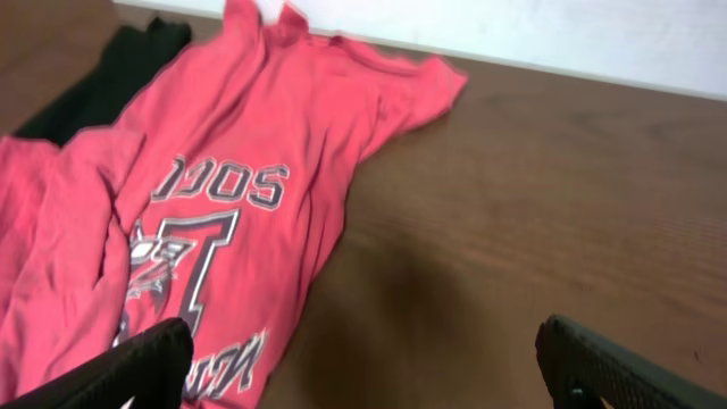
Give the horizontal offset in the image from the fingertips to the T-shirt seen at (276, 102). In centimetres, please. 9.9 cm left.
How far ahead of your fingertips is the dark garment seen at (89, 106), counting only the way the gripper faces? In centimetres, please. 32.7 cm.
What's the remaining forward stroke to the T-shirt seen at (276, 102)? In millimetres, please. 342 mm.
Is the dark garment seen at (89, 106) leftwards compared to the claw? Yep.
